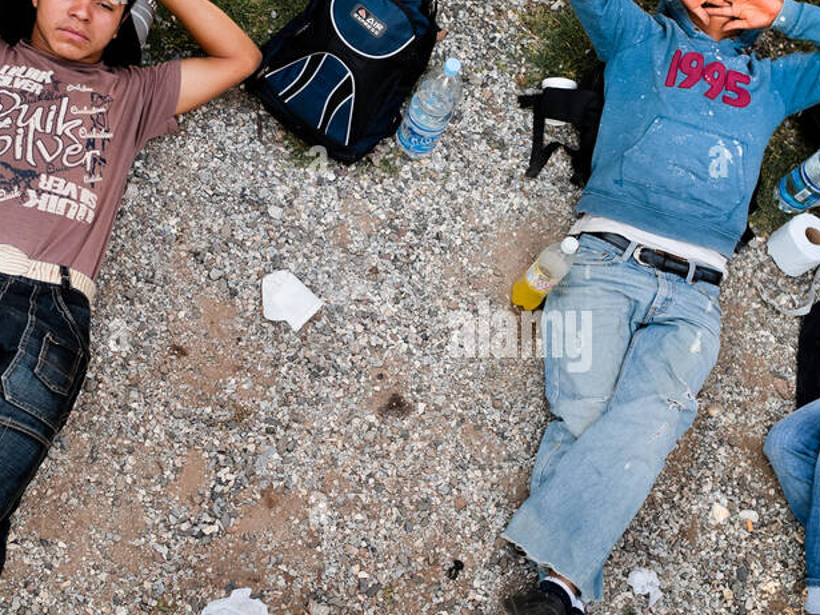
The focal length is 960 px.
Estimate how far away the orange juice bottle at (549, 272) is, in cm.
387.9
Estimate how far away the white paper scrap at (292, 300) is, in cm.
374.4
